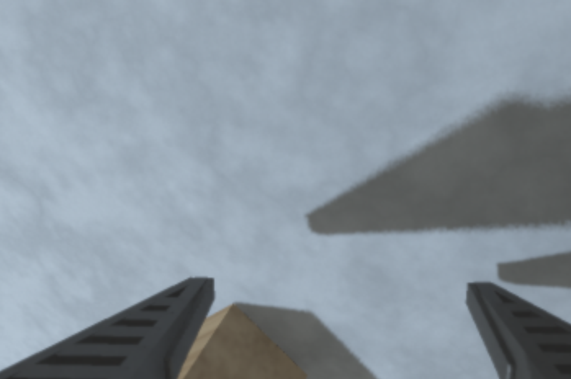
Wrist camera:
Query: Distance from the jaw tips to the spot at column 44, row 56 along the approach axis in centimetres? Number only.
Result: 2.6
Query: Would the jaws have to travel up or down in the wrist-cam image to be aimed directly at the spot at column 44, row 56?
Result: up
